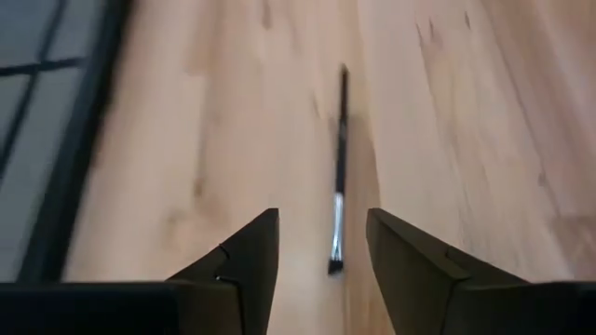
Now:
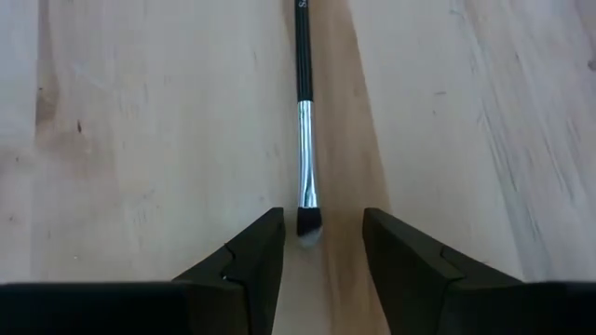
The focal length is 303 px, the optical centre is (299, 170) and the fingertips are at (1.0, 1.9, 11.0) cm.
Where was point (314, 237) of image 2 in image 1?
[337, 276]
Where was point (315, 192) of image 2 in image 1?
[340, 248]
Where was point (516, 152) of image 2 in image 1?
[478, 236]
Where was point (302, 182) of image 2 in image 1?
[333, 241]
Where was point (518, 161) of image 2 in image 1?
[479, 242]
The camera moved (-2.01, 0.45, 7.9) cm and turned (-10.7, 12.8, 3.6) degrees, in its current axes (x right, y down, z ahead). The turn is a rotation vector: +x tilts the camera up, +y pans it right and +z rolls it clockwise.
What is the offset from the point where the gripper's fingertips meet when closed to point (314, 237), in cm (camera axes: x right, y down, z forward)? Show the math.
Match in image 1: (337, 276)
Lens distortion: small
With the camera's turn undone = (337, 276) rotated by (10.7, -12.8, -3.6) degrees = (273, 215)
Disparity in x = 273 - 314 = -41 px
Pixels from centre = 273 - 299 = -26 px
Depth = (focal length * move right - pixels from centre * move ahead) / disparity = (303 * (-2.01) - (-26) * 7.9) / (-41) = (-609.03 - (-205.4)) / (-41) = -403.63 / (-41) = 9.8 cm
Right of the camera = (x - centre x) * depth / focal length = (314 - 299) * 9.8 / 303 = 0.5 cm
Down from the camera = (y - centre y) * depth / focal length = (237 - 170) * 9.8 / 303 = 2.2 cm
Offset = (right, down, depth) - fingertips = (0.5, 2.2, 9.8) - (1.0, 1.9, 11.0) = (-0.5, 0.3, -1.2) cm
If I closed now, would that point be between the fingertips? yes
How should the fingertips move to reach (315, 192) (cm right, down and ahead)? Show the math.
Match in image 1: (340, 248)
Lens distortion: small
With the camera's turn undone = (340, 248) rotated by (10.7, -12.8, -3.6) degrees = (275, 189)
Disparity in x = 275 - 315 = -40 px
Pixels from centre = 275 - 299 = -24 px
Depth = (focal length * move right - pixels from centre * move ahead) / disparity = (303 * (-2.01) - (-24) * 7.9) / (-40) = (-609.03 - (-189.6)) / (-40) = -419.43 / (-40) = 10.5 cm
Right of the camera = (x - centre x) * depth / focal length = (315 - 299) * 10.5 / 303 = 0.6 cm
Down from the camera = (y - centre y) * depth / focal length = (192 - 170) * 10.5 / 303 = 0.8 cm
Offset = (right, down, depth) - fingertips = (0.6, 0.8, 10.5) - (1.0, 1.9, 11.0) = (-0.4, -1.1, -0.5) cm
If I closed now, would that point be between the fingertips? maybe
